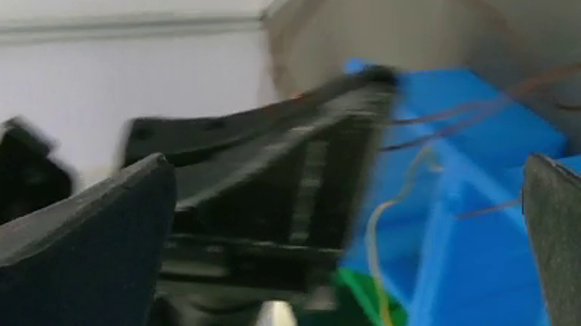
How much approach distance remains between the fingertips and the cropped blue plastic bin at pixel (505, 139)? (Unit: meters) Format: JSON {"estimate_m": 0.150}
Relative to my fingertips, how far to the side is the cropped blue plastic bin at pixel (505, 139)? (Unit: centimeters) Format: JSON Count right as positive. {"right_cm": 10.3}
